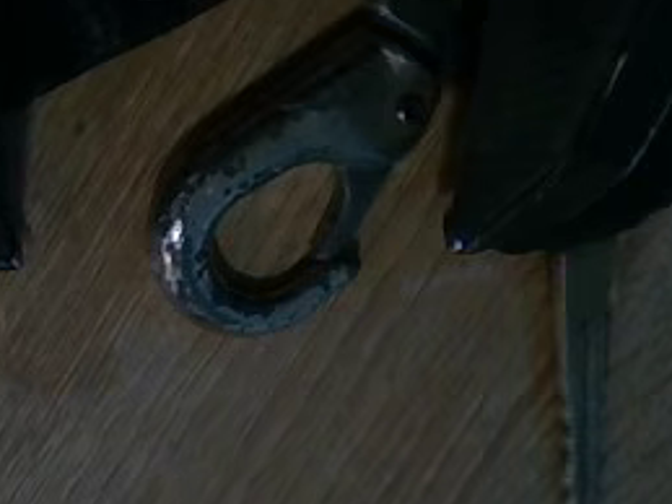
Give a pixel on the metal clasp, and its distance along the optical axis in centimetres.
Answer: <265, 224>, 12.2 cm
how far is point <234, 216> from point <395, 154> in real life
Answer: My estimate is 1.9 cm.
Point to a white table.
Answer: This image doesn't seem to have a white table in it.
